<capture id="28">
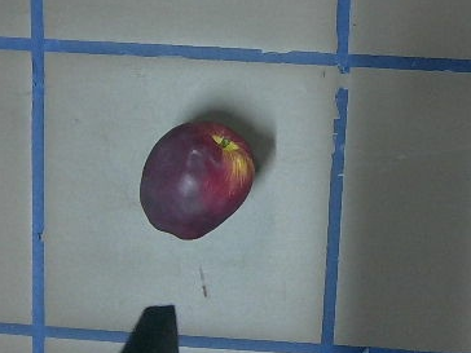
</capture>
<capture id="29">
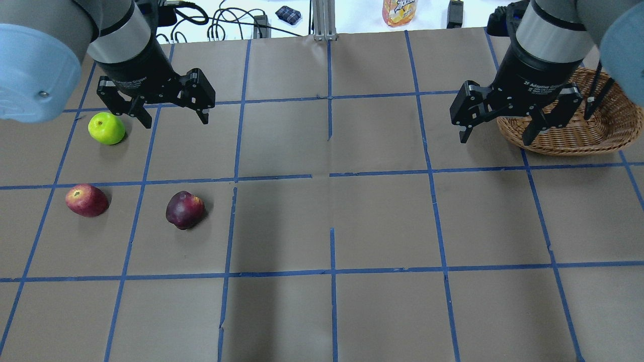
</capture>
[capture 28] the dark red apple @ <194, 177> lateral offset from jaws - 9.4 centimeters to the left
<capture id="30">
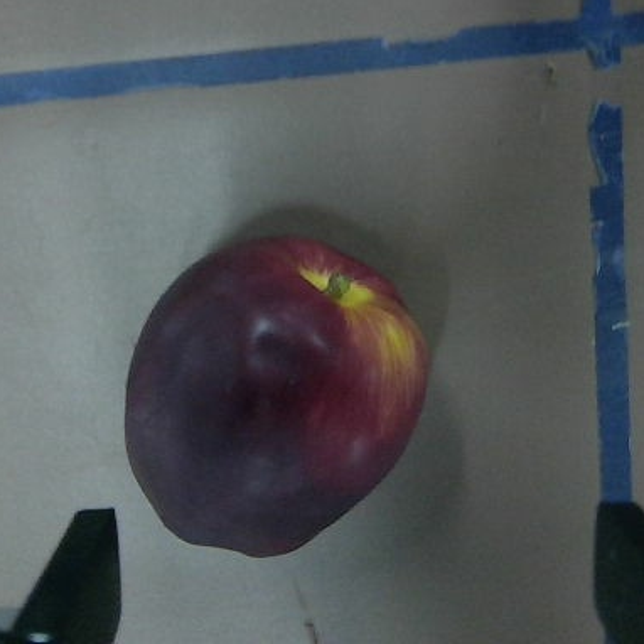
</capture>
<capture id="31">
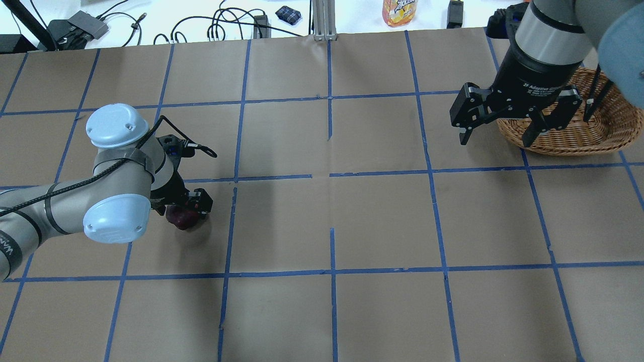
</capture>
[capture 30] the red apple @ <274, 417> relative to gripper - 1.7 centimeters to the left, then 1.2 centimeters up, then 3.1 centimeters forward
